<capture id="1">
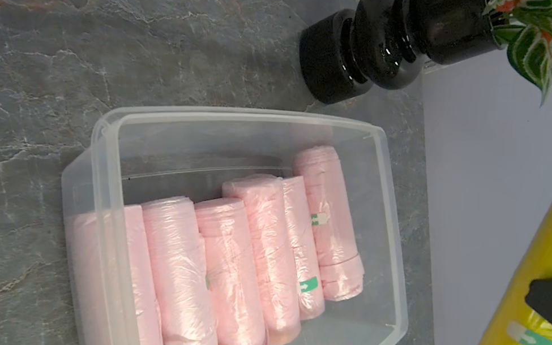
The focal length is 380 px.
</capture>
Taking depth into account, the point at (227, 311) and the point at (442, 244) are 55 centimetres apart.
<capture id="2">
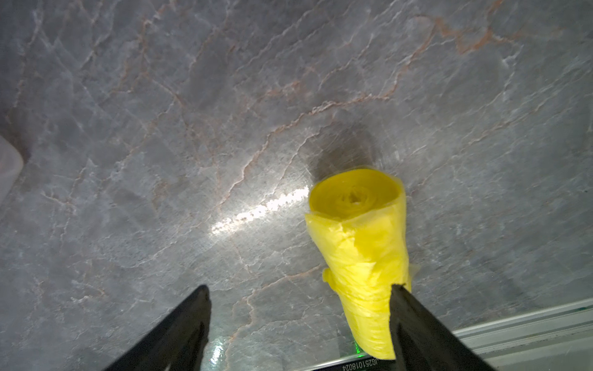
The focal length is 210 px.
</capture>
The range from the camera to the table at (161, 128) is 12 centimetres.
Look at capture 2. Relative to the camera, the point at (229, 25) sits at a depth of 10 centimetres.
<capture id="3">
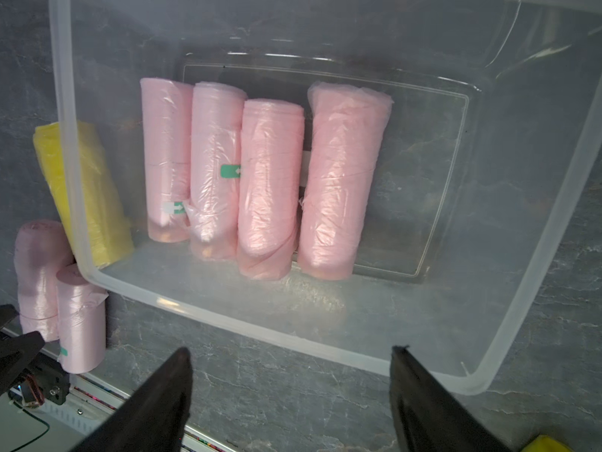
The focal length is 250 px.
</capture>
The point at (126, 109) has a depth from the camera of 24 centimetres.
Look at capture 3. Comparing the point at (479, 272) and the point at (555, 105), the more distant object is the point at (479, 272).
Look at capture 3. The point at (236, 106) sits 19 centimetres from the camera.
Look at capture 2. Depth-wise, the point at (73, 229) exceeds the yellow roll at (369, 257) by 6 centimetres.
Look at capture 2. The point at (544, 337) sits 23 centimetres from the camera.
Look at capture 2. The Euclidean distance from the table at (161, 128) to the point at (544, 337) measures 42 centimetres.
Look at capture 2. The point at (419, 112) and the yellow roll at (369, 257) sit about 8 centimetres from each other.
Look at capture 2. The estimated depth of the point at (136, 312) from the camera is 20 centimetres.
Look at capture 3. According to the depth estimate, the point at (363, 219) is 20 centimetres from the camera.
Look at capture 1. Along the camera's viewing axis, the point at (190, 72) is 34 centimetres out.
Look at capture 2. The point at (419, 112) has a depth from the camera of 12 centimetres.
